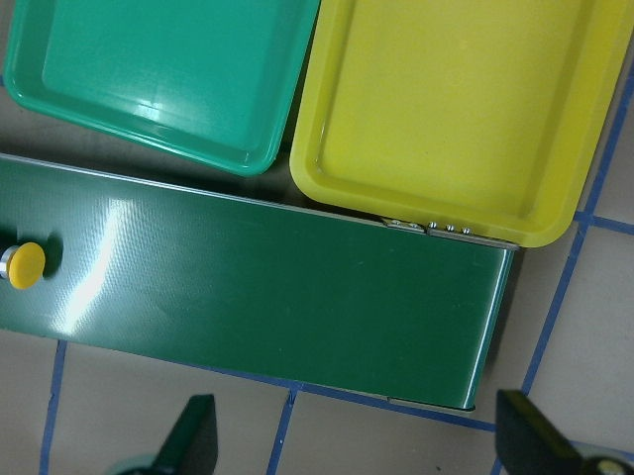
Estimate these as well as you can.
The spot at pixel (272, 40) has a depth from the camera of 41.7 cm.
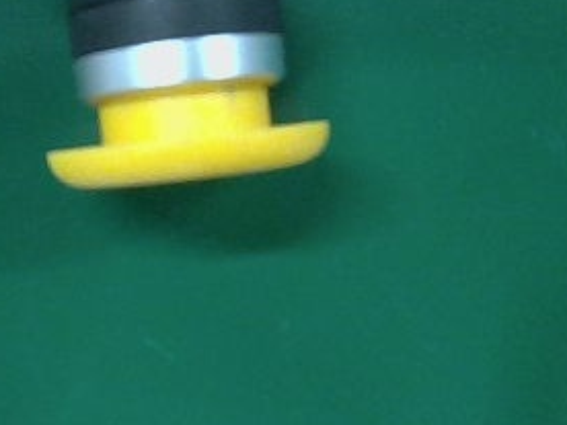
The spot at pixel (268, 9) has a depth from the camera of 12.9 cm.
